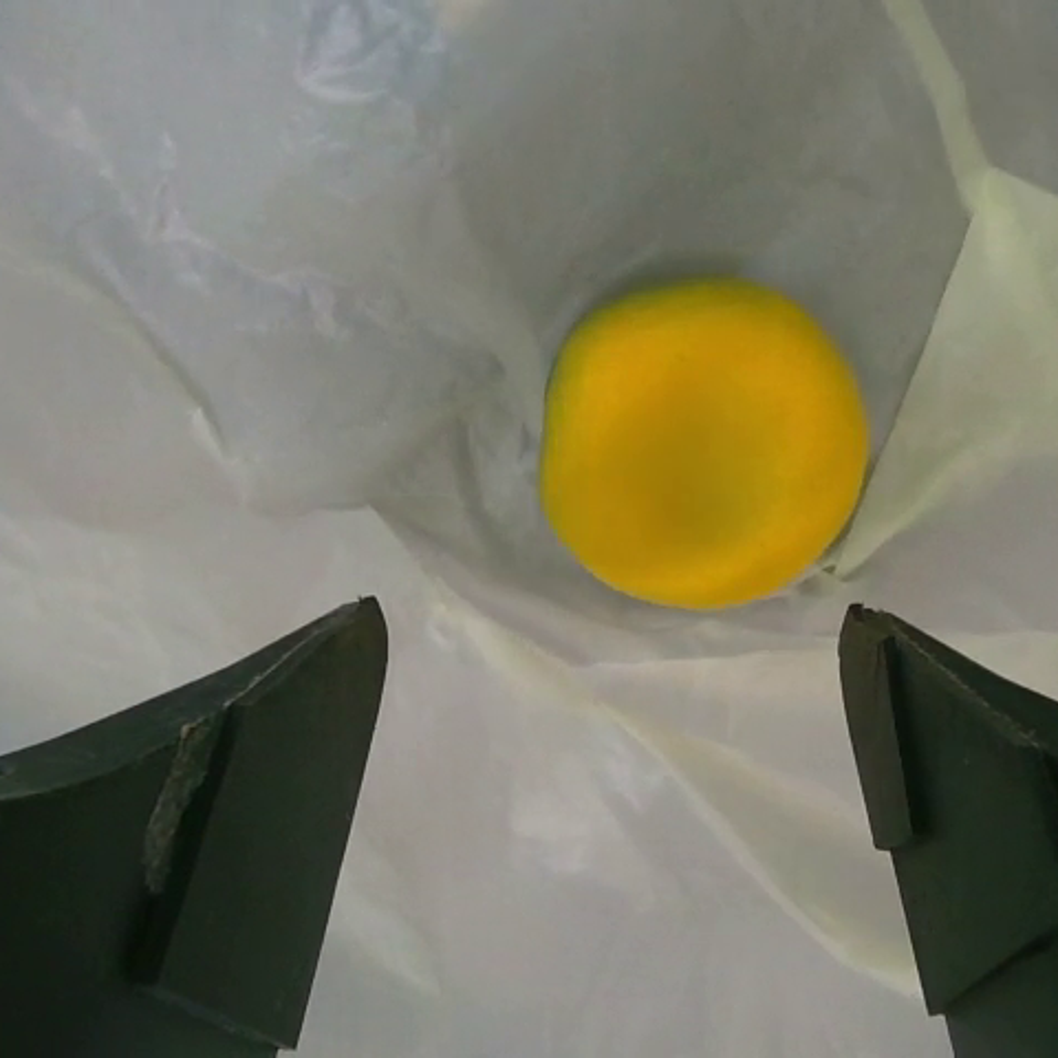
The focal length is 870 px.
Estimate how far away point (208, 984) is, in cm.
8.9
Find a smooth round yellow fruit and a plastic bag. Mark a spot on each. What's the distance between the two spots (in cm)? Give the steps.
Smooth round yellow fruit: pixel (704, 461), depth ≈ 20.4 cm
Plastic bag: pixel (263, 258), depth ≈ 20.0 cm
Gap in the image plane ≈ 11.3 cm
Depth gap = 20.4 - 20.0 = 0.4 cm
Total distance = sqrt(gap in the image plane^2 + depth gap^2) = sqrt(11.3^2 + 0.4^2) = 11.3 cm
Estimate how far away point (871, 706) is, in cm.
14.1
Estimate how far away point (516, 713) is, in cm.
25.4
